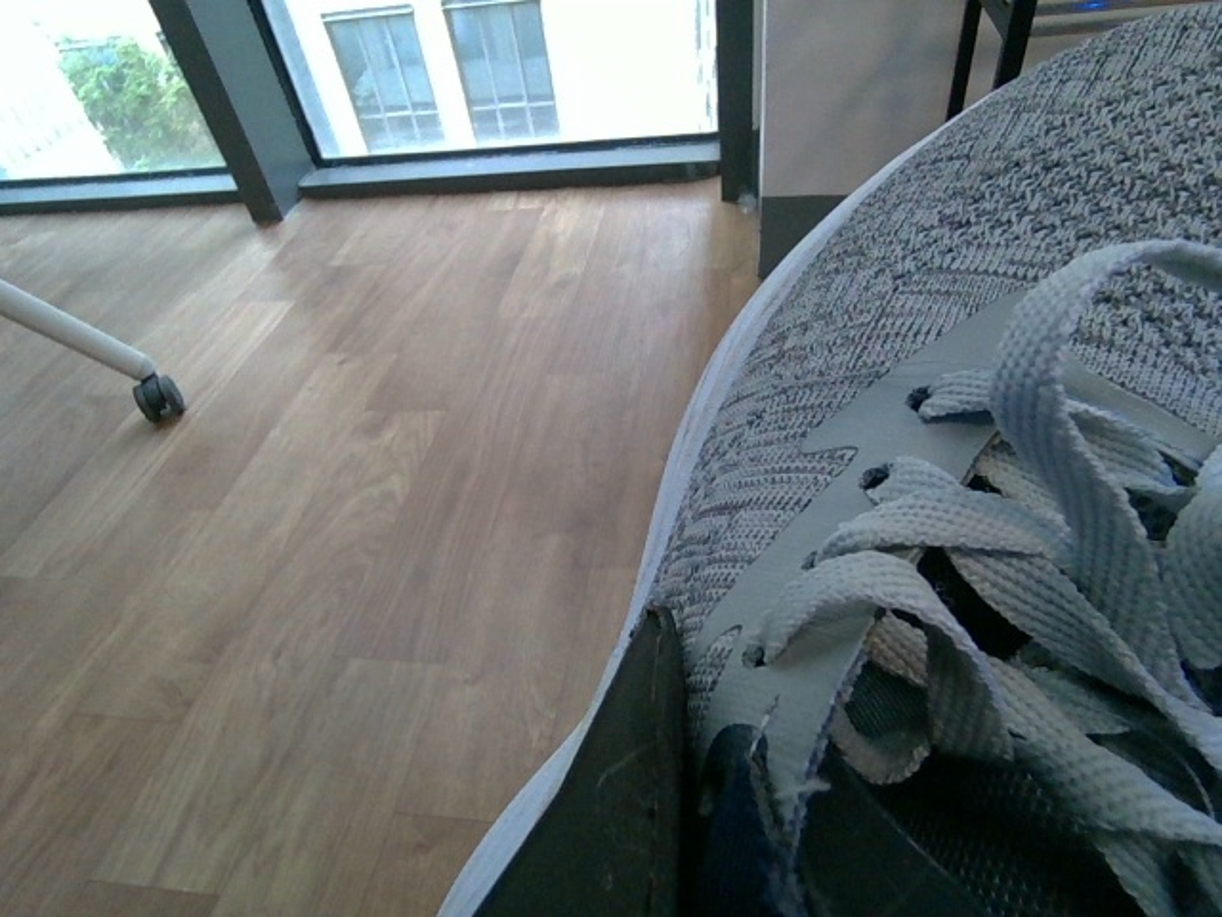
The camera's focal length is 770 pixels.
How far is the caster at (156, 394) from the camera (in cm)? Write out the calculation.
Physical size: about 5.9 cm
Edge pixels: (148, 377), (168, 418)
Size in pixels = sqrt((168 - 148)^2 + (418 - 377)^2) = 46 px
Depth = focal length * physical size / size in pixels = 770 * 5.9 / 46 = 98.8 cm
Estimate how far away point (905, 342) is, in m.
0.108
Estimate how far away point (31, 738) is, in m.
0.682
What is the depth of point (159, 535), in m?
0.853
